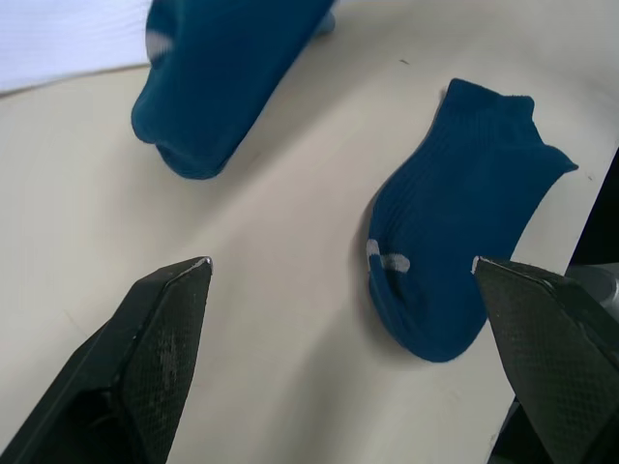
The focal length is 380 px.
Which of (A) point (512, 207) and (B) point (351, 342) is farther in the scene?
(A) point (512, 207)

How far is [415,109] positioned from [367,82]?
0.118 feet

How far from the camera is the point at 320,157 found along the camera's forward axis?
20.4 centimetres

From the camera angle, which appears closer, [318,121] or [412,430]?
[412,430]

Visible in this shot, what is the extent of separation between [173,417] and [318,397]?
83 mm

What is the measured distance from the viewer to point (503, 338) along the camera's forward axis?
0.285 feet

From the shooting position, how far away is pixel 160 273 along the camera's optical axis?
0.266 feet

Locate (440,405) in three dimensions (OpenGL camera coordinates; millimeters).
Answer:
(53, -71, -155)

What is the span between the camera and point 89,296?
139 mm

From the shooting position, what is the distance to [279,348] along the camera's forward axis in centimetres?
14.9

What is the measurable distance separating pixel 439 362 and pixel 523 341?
3.17 inches

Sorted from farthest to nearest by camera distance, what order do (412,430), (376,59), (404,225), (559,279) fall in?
(376,59) > (404,225) > (412,430) > (559,279)

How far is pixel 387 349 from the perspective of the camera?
0.527ft

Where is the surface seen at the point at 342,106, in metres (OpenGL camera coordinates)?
(0.019, 0.074, -0.228)

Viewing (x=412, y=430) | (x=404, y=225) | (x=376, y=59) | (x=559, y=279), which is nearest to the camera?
(x=559, y=279)

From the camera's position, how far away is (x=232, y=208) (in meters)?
0.173

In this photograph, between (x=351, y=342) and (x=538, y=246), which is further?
(x=538, y=246)

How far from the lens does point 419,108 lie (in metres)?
0.249

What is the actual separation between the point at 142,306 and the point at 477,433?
0.480ft

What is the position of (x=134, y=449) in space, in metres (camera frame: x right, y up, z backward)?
(-0.027, -0.034, -0.059)

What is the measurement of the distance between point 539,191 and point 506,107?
0.231ft

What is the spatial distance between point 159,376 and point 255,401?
0.079 meters

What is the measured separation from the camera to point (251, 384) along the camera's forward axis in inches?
5.47
